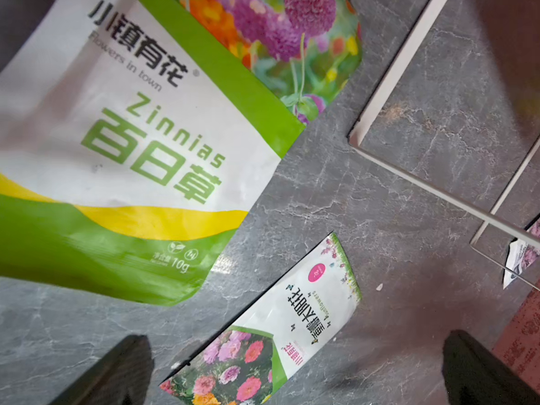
<question>What distance along the pointing axis separates the jaws from the seed bag seen at (94, 180) in inches? A rough figure will do. Answer in a sentence.</question>
<answer>The gripper's remaining advance to be level with the seed bag seen at (94, 180) is 2 inches.</answer>
<question>State whether the seed bag seen at (94, 180) appears left or right of the gripper. Answer in a sentence.</question>
<answer>The lateral correction needed for the seed bag seen at (94, 180) is to the left.</answer>
<question>To have my jaws aim straight at the seed bag seen at (94, 180), which way in my camera view: up or down? Answer in a sentence.</question>
<answer>To face the seed bag seen at (94, 180) head-on, the arm should shift in its camera frame up.</answer>
